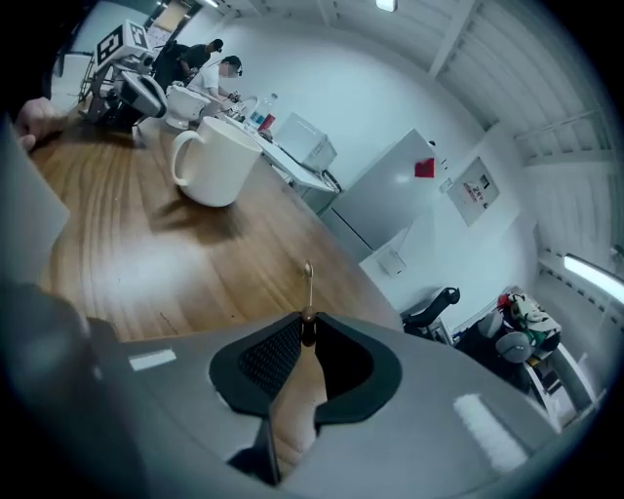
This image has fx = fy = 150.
How far is point [265, 144] from me, looking through this camera?
66.3 cm

What's the depth of the mug at [216, 161] in this frame?
12.7 cm

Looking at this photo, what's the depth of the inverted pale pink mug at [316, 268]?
There isn't an inverted pale pink mug in this view.

Which is closest to the camera between point [217, 221] and point [440, 308]?
Point [217, 221]

